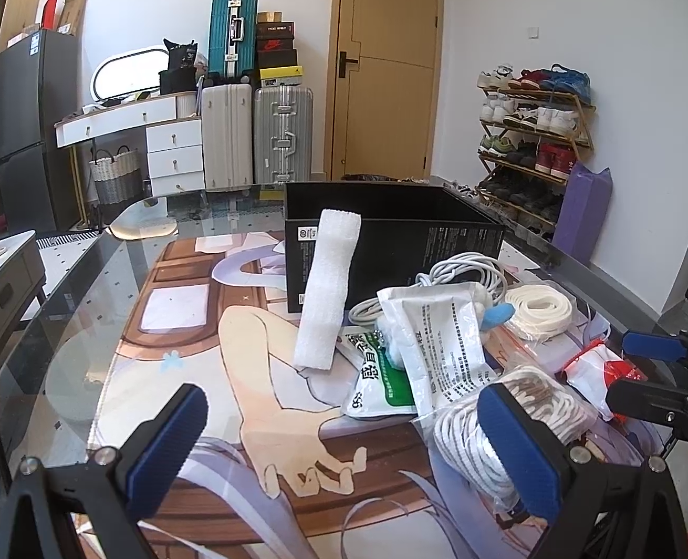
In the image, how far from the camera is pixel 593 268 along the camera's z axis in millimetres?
1290

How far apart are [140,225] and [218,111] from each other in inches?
58.77

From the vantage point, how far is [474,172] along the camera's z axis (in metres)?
2.157

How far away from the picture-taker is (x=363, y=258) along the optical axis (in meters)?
0.227

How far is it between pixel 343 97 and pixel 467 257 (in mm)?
2365

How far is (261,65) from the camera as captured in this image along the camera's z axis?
1.599 meters

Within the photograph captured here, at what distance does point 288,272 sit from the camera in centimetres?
22.0

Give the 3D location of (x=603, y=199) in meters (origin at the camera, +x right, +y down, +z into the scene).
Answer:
(1.212, -0.388, 1.118)

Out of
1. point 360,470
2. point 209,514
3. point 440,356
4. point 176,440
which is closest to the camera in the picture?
point 176,440

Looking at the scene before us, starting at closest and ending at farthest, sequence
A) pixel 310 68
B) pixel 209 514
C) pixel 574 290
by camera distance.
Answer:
pixel 209 514 → pixel 574 290 → pixel 310 68

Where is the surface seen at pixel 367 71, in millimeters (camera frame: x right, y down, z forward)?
(182, -1599, 2100)

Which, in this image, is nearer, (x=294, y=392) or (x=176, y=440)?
(x=176, y=440)

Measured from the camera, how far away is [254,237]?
14.68 inches

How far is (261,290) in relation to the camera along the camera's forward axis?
0.891 feet

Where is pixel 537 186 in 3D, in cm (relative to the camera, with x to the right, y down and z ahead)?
(106.9, -52.8, 151.0)

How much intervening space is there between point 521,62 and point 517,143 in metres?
0.583

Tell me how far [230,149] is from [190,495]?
1.901m

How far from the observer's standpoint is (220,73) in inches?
58.68

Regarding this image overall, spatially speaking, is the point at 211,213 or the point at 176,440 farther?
the point at 211,213

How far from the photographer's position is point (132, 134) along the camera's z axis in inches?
67.85

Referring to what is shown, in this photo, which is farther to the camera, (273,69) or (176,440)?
(273,69)

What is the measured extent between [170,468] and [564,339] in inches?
11.39

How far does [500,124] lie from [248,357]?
182.0 centimetres
